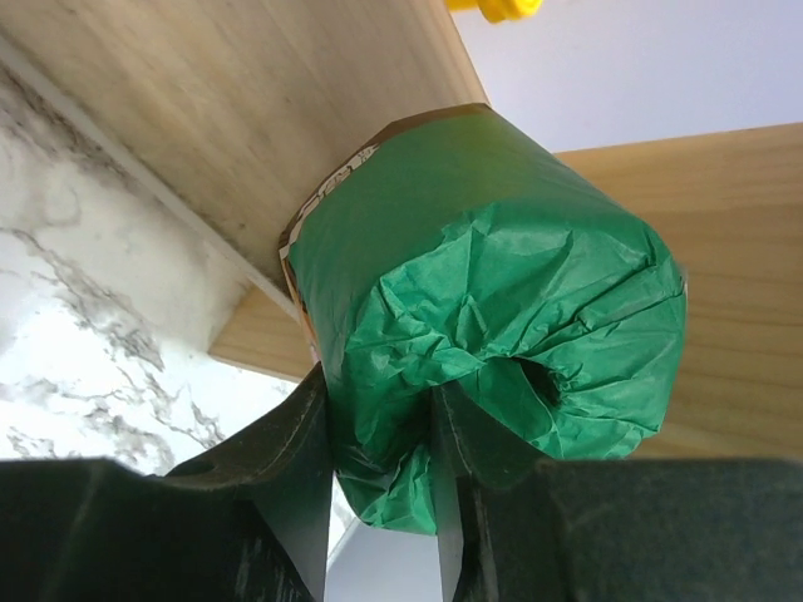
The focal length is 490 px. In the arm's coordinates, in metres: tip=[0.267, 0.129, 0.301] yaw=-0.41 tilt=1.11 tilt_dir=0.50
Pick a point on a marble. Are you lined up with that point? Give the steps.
Marble: at (116, 297)
Spot straight below the gripper: (63, 314)
Offset right in the image ≈ 0.033 m
Offset up in the image ≈ 0.009 m
Image right, in the arm's axes = (cos(yaw), sin(yaw)) = (cos(-0.41), sin(-0.41)) = (0.917, -0.399)
Image up, in the arm's axes = (-sin(yaw), cos(yaw)) = (0.399, 0.917)
Move = offset right × image right + offset up × image up = 0.033 × (0.917, -0.399) + 0.009 × (0.399, 0.917) = (0.034, -0.005) m
Goal = tip + move = (0.267, 0.129) + (0.034, -0.005) = (0.301, 0.124) m
Length of the move = √(0.034² + (-0.005)²) = 0.034 m
Lined up (within 0.02 m)? 0.034 ≥ 0.02, so no
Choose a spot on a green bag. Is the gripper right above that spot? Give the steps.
Green bag: at (456, 256)
Spot straight below the gripper: (63, 314)
Offset right in the image ≈ -0.020 m (measured parallel to the ground, though from here the point appears right of the landing spot)
Offset up in the image ≈ 0.033 m
Image right, in the arm's axes = (cos(yaw), sin(yaw)) = (cos(-0.41), sin(-0.41)) = (0.917, -0.399)
Image up, in the arm's axes = (-sin(yaw), cos(yaw)) = (0.399, 0.917)
Move = offset right × image right + offset up × image up = -0.020 × (0.917, -0.399) + 0.033 × (0.399, 0.917) = (-0.005, 0.038) m
Goal = tip + move = (0.267, 0.129) + (-0.005, 0.038) = (0.262, 0.167) m
Length of the move = √((-0.005)² + 0.038²) = 0.038 m
Lined up (within 0.02 m)? 0.038 ≥ 0.02, so no
